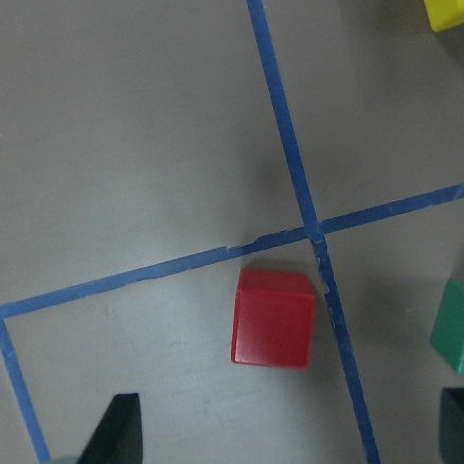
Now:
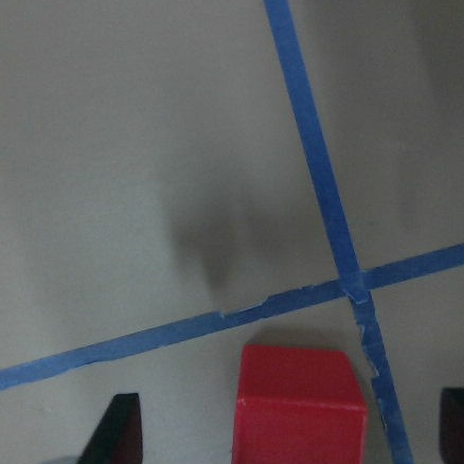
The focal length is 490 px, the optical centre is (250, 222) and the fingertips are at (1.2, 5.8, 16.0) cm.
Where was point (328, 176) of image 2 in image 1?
[298, 159]
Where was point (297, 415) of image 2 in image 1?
[273, 300]
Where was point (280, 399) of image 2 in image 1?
[262, 291]
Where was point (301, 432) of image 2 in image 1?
[275, 311]
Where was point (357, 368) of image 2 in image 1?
[315, 286]
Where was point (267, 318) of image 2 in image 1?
[256, 252]
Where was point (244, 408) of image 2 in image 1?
[239, 297]
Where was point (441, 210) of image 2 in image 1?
[369, 184]
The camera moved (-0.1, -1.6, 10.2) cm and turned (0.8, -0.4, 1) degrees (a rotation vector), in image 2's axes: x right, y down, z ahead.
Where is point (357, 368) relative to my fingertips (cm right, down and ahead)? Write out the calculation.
In image 1: (315, 286)
Lens distortion: small
Corrected for the turn = (315, 286) rotated by (-0.8, 0.4, -1) degrees = (320, 292)
Shift in y = 292 - 368 = -76 px
Pixels from centre = 292 - 222 = 70 px
Depth = (focal length * move down - pixels from centre * move ahead) / shift = (490 * (-1.6) - 70 * 10.2) / (-76) = (-784 - 714) / (-76) = -1498 / (-76) = 19.7 cm
Right of the camera = (x - centre x) * depth / focal length = (357 - 250) * 19.7 / 490 = 4.3 cm
Down from the camera = (y - centre y) * depth / focal length = (368 - 222) * 19.7 / 490 = 5.9 cm
Offset = (right, down, depth) - fingertips = (4.3, 5.9, 19.7) - (1.2, 5.8, 16.0) = (3.1, 0.1, 3.7) cm
Is that point where the fingertips would close? no
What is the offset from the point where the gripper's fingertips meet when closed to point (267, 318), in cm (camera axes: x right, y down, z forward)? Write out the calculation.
In image 1: (256, 252)
Lens distortion: small
Corrected for the turn = (256, 252) rotated by (-0.8, 0.4, -1) degrees = (260, 259)
Shift in y = 259 - 318 = -59 px
Pixels from centre = 259 - 222 = 37 px
Depth = (focal length * move down - pixels from centre * move ahead) / shift = (490 * (-1.6) - 37 * 10.2) / (-59) = (-784 - 377.4) / (-59) = -1161.4 / (-59) = 19.7 cm
Right of the camera = (x - centre x) * depth / focal length = (267 - 250) * 19.7 / 490 = 0.7 cm
Down from the camera = (y - centre y) * depth / focal length = (318 - 222) * 19.7 / 490 = 3.9 cm
Offset = (right, down, depth) - fingertips = (0.7, 3.9, 19.7) - (1.2, 5.8, 16.0) = (-0.5, -1.9, 3.7) cm
Is that point where the fingertips would close? no
